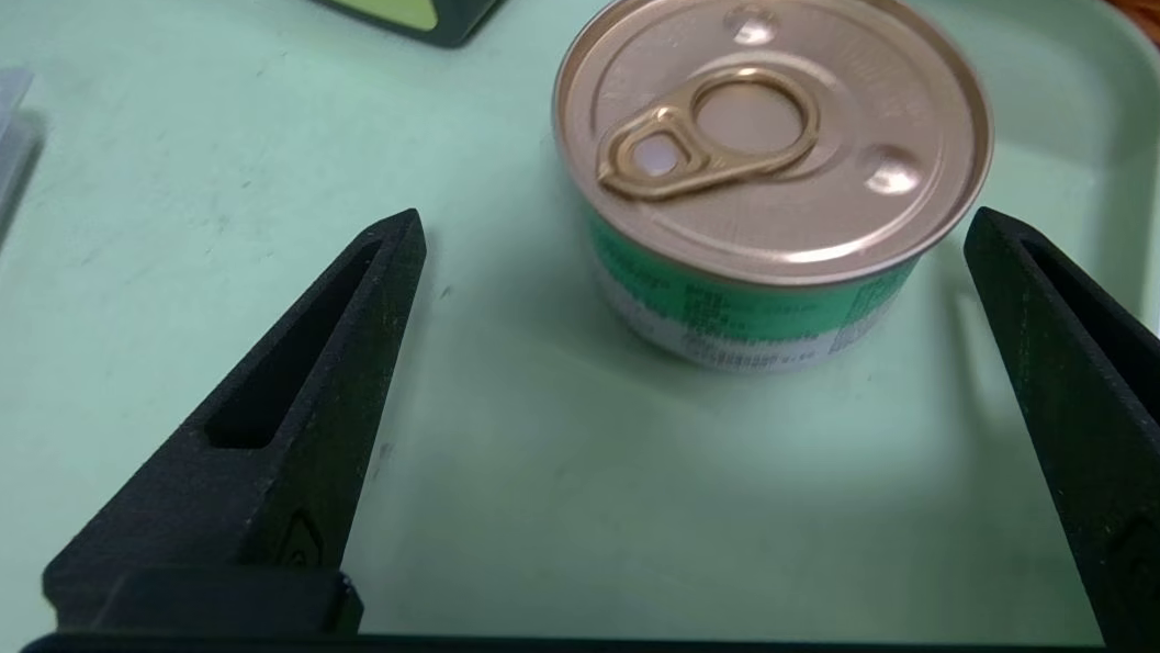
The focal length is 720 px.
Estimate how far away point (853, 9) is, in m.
0.124
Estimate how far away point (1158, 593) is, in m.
0.077
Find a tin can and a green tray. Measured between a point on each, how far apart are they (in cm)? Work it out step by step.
Tin can: pixel (774, 122), depth ~ 11.3 cm
Green tray: pixel (618, 495), depth ~ 11.8 cm
Offset across the image ~ 6.5 cm
Depth offset = 11.8 - 11.3 = 0.5 cm
Straight-line distance = sqrt(offset across the image**2 + depth offset**2) = sqrt(6.5**2 + 0.5**2) = 6.5 cm
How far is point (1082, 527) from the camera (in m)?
0.092
